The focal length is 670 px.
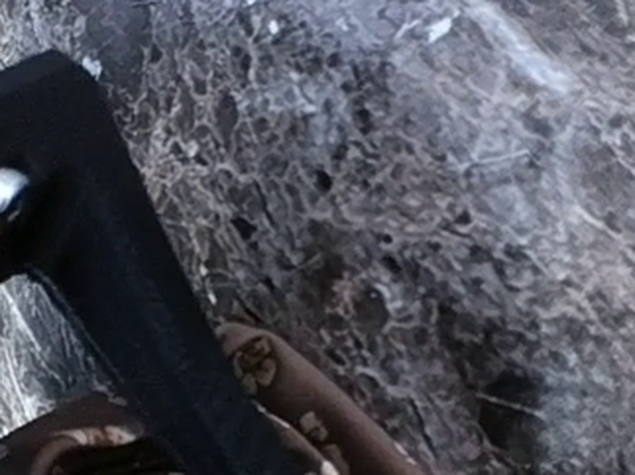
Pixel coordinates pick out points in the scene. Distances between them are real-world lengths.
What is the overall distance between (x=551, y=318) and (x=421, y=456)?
0.027m

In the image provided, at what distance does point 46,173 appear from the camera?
0.242ft

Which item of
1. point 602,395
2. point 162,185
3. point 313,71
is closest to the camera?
point 602,395

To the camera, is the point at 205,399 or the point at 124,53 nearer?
the point at 205,399

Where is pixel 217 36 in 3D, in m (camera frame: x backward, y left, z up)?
(-0.108, 0.017, 0.033)

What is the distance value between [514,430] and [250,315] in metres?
0.046

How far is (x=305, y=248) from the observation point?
9.7 centimetres

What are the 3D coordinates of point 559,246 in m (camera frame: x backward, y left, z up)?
(-0.074, -0.028, -0.001)

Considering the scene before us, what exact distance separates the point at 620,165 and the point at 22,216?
0.068m

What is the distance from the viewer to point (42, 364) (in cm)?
15.1

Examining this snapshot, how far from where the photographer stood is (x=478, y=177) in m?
0.080

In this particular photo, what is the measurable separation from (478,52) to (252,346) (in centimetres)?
5.5

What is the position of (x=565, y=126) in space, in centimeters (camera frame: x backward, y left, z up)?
(-7.3, -2.8, 1.3)

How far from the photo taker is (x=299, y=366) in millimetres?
98

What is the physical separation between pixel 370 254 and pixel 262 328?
0.024m

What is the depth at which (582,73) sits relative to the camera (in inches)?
2.80

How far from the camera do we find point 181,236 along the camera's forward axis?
4.53 inches

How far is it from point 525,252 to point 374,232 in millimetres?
22

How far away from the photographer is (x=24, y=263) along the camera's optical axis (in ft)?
0.256

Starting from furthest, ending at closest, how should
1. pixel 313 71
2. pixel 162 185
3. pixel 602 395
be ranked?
pixel 162 185 → pixel 313 71 → pixel 602 395

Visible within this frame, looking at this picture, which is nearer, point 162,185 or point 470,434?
point 470,434

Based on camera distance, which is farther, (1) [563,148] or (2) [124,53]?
(2) [124,53]

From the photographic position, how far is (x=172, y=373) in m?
0.073
